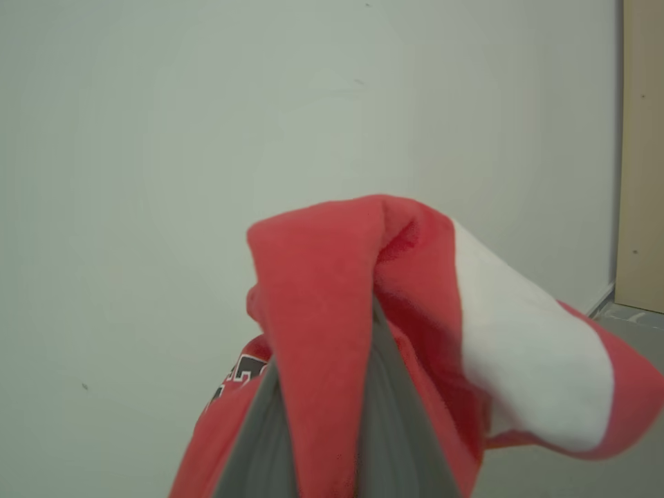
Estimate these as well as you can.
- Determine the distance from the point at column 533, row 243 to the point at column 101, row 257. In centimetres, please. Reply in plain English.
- Straight-line distance, the point at column 533, row 243 to the point at column 101, row 257: 84.7 cm.
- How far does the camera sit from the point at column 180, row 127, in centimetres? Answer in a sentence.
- Measured from the camera, the point at column 180, row 127 is 39.3 cm away.
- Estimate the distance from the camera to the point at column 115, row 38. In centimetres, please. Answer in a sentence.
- The distance between the lens and the point at column 115, row 38 is 35.2 cm.
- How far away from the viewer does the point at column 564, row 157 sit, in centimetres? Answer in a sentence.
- Looking through the camera, the point at column 564, row 157 is about 83.5 cm away.
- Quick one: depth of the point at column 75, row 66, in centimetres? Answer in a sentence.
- The image puts the point at column 75, row 66 at a depth of 33.7 cm.
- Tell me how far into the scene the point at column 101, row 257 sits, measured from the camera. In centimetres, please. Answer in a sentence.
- The estimated depth of the point at column 101, row 257 from the camera is 36.2 cm.
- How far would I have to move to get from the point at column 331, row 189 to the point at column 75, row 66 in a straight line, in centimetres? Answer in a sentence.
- The vector from the point at column 331, row 189 to the point at column 75, row 66 has a length of 32.5 cm.
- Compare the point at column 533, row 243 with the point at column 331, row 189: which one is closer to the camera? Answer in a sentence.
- Looking at the point at column 533, row 243 and the point at column 331, row 189, what sits nearer the lens is the point at column 331, row 189.
